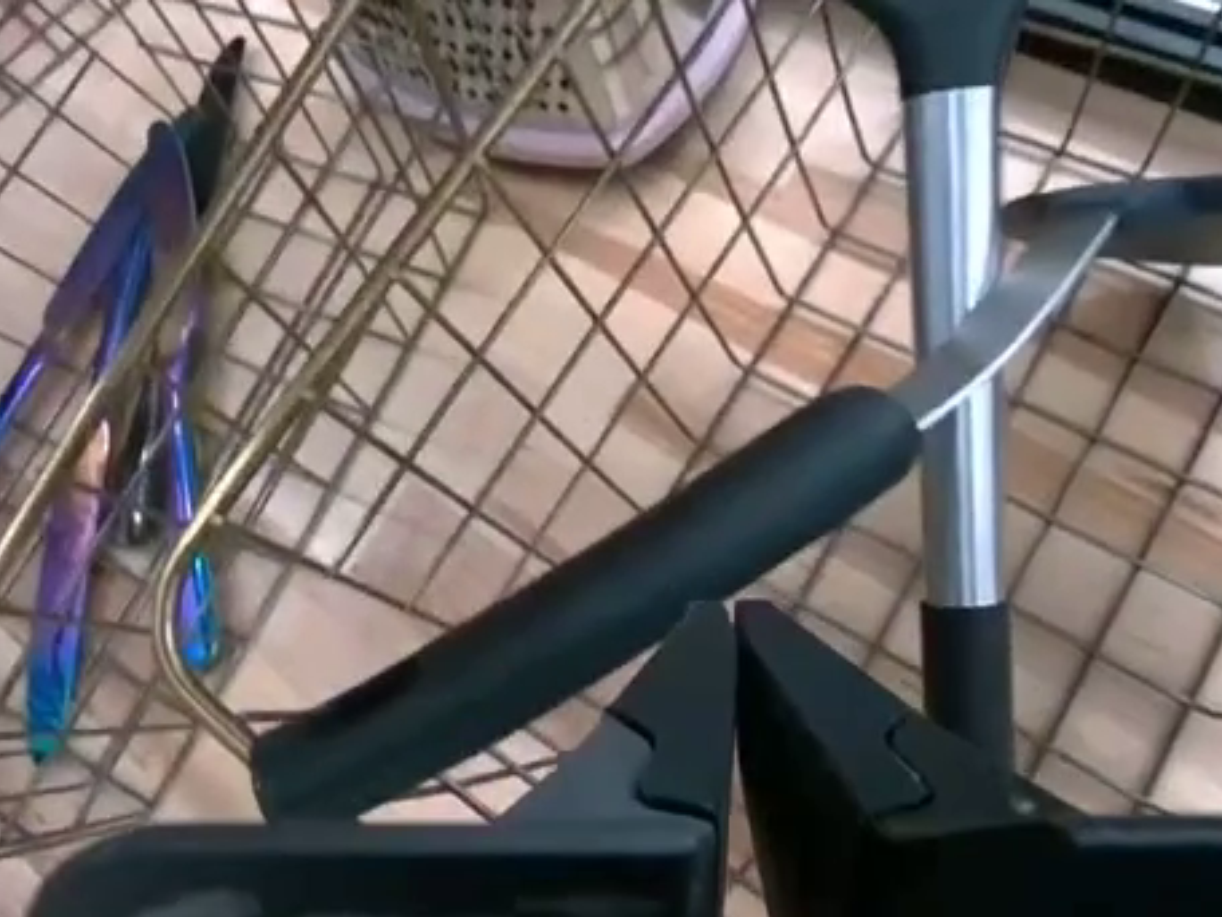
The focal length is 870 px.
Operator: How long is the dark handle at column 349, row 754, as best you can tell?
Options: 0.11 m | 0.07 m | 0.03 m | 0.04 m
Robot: 0.11 m
